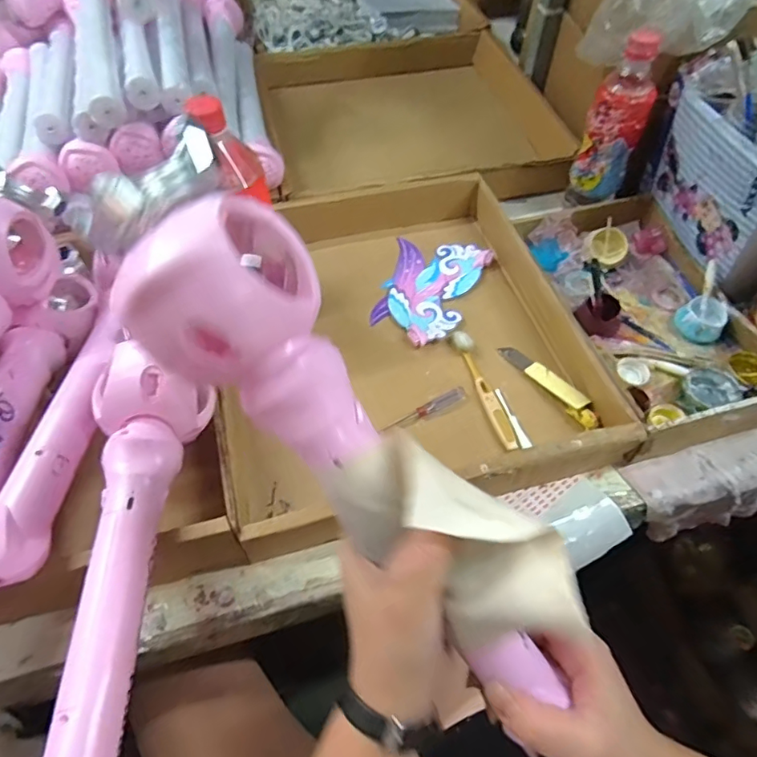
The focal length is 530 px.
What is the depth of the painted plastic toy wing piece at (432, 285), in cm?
59.5
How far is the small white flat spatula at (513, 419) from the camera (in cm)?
50.0
